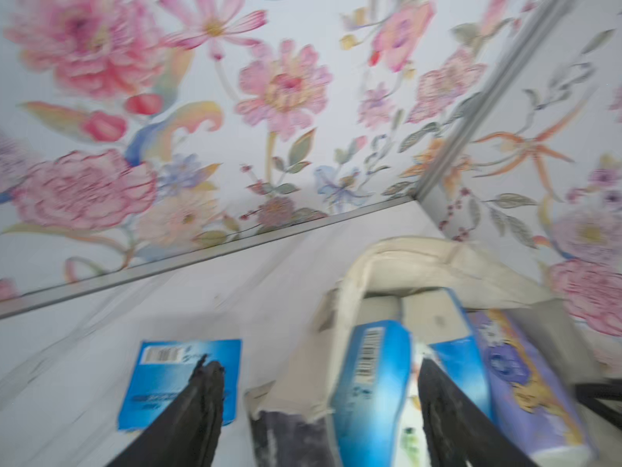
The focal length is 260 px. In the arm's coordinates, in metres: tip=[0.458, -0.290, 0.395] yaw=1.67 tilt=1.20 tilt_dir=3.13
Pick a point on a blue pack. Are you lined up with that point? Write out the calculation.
Blue pack: at (373, 383)
Going straight down, the gripper lands at: (251, 447)
Error right in the picture ≈ 0.073 m
Error up in the picture ≈ 0.024 m
Picture right, in the arm's axes = (cos(yaw), sin(yaw)) = (cos(1.67), sin(1.67)) = (-0.099, 0.995)
Picture up, in the arm's axes = (-sin(yaw), cos(yaw)) = (-0.995, -0.099)
Move = error right × picture right + error up × picture up = 0.073 × (-0.099, 0.995) + 0.024 × (-0.995, -0.099) = (-0.031, 0.070) m
New position = tip + move = (0.458, -0.290) + (-0.031, 0.070) = (0.427, -0.220) m
Length of the move = √((-0.031)² + 0.070²) = 0.077 m
Lined up (within 0.02 m)? 0.077 ≥ 0.02, so no
